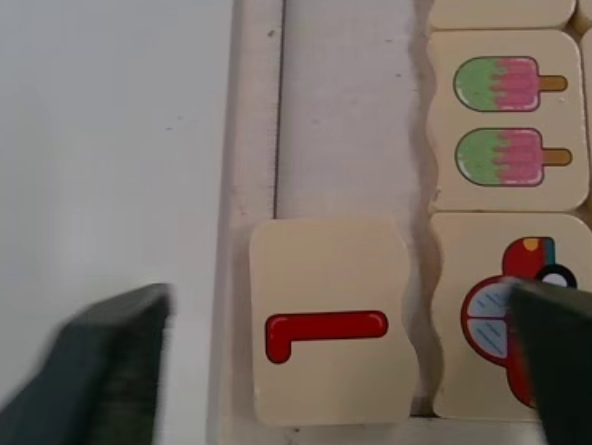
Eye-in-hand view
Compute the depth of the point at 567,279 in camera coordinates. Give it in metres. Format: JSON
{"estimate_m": 0.109}
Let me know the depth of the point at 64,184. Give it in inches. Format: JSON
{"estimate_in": 5.0}
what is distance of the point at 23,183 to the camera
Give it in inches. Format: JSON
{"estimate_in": 5.0}
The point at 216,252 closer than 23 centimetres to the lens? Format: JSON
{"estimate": true}
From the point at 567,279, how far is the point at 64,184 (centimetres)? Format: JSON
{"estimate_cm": 9.7}
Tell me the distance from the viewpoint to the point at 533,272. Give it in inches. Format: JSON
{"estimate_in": 4.3}
